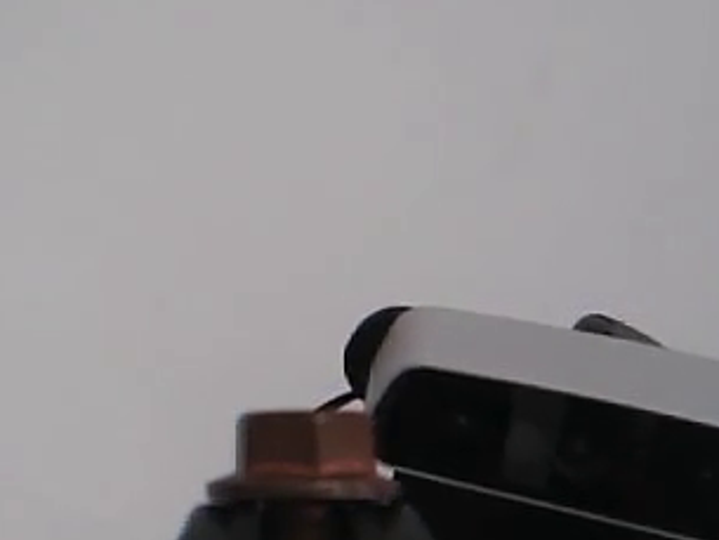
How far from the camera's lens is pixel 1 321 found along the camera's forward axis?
2.236 feet

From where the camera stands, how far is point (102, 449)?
0.698m

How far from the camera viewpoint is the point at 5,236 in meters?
0.672

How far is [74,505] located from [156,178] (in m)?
0.210

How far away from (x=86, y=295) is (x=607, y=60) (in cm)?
32.7

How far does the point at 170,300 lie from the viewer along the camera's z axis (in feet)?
2.232

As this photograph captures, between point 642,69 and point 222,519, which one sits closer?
point 222,519

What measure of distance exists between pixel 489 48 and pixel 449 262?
12.3 centimetres

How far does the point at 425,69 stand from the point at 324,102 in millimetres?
60

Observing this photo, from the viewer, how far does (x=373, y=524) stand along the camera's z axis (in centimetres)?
10.9

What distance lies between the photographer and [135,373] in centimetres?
68.9

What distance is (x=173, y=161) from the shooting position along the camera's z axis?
66.5 centimetres

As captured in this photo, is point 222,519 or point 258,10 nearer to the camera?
point 222,519

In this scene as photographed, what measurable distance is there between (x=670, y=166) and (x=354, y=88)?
18.4cm

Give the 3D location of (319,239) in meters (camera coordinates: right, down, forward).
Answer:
(-0.023, -0.018, 0.675)

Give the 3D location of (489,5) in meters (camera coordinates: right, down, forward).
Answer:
(0.071, -0.146, 0.653)

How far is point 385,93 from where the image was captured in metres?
0.660

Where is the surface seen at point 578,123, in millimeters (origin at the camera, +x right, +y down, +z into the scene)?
(123, -82, 666)

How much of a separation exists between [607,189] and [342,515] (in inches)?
23.05

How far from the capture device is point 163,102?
659mm
